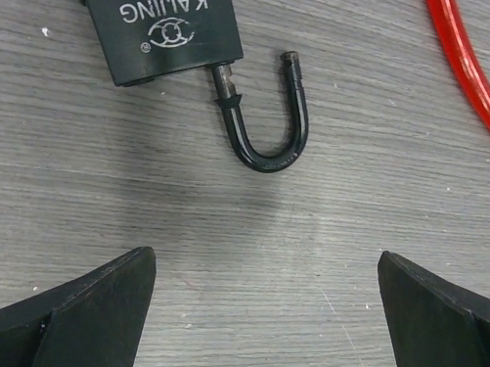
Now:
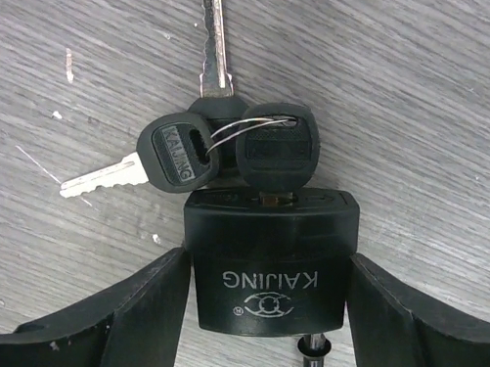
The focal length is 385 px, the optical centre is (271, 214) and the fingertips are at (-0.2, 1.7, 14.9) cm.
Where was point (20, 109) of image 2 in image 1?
out of view
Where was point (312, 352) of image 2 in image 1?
[228, 101]
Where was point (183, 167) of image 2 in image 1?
out of view
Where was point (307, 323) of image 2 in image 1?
[211, 50]
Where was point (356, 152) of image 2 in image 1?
out of view
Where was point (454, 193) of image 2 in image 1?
out of view
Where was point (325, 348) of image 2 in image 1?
[238, 97]
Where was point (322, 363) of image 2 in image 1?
[240, 113]
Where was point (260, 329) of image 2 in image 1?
[170, 63]
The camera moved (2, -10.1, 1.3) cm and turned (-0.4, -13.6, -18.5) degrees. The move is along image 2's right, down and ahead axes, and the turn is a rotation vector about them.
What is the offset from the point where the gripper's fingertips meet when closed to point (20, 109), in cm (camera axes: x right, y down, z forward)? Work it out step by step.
Same point in image 1: out of view, so can't triangulate
Depth by eye ≈ 13.5 cm
Right of the camera ≈ -9.0 cm
Down from the camera ≈ -3.7 cm
From the fingertips = (right, down, depth) - fingertips = (-9.0, -3.7, 13.5) - (-0.2, 1.7, 14.9) = (-8.8, -5.4, -1.4) cm
Is that point where the fingertips would close? no
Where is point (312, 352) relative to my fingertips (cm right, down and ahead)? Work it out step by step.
Same point in image 1: (228, 101)
Lens distortion: small
Without the rotation = (228, 101) rotated by (0.4, 13.6, 18.5) degrees = (358, 104)
Disparity in y = 104 - 352 = -248 px
Pixels from centre = 104 - 214 = -110 px
Depth = (focal length · move down - pixels from centre · move ahead) / disparity = (385 · (-10.1) - (-110) · 1.3) / (-248) = (-3888.5 - (-143)) / (-248) = -3745.5 / (-248) = 15.1 cm
Right of the camera = (x - centre x) · depth / focal length = (312 - 271) · 15.1 / 385 = 1.6 cm
Down from the camera = (y - centre y) · depth / focal length = (352 - 214) · 15.1 / 385 = 5.4 cm
From the fingertips = (right, down, depth) - fingertips = (1.6, 5.4, 15.1) - (-0.2, 1.7, 14.9) = (1.8, 3.7, 0.2) cm
Is that point where the fingertips would close? no
